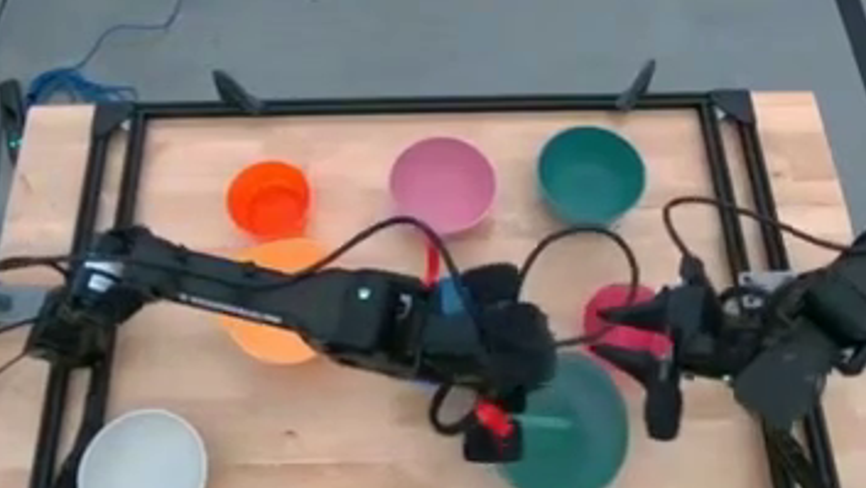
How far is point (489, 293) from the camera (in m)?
0.752
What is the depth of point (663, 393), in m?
0.717
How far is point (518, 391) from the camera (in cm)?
73.9
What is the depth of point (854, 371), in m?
0.665
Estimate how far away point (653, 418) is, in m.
0.710
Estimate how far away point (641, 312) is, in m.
0.794
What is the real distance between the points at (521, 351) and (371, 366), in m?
0.120
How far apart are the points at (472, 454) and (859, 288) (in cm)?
37.5
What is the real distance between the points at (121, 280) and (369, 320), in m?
0.208
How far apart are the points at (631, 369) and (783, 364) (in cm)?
17.1
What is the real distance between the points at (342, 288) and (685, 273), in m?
0.361
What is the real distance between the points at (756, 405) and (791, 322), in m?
0.091
